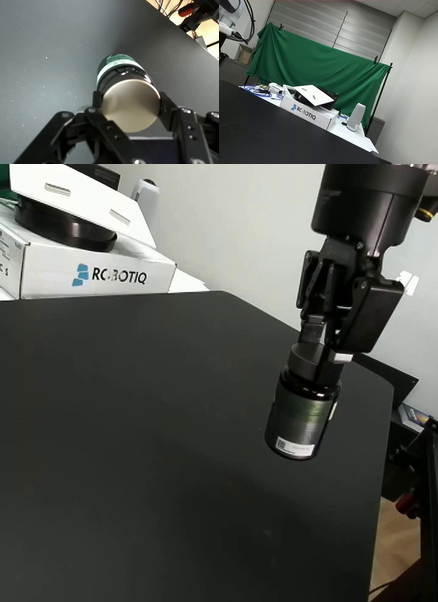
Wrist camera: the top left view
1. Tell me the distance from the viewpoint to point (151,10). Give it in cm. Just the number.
34.3
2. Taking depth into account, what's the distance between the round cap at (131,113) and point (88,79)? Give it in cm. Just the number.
20.4
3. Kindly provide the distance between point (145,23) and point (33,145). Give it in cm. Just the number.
32.1
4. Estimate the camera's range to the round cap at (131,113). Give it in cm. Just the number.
15.8
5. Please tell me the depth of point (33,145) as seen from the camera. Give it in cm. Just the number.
8.5
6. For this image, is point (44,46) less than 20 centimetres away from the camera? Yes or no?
no
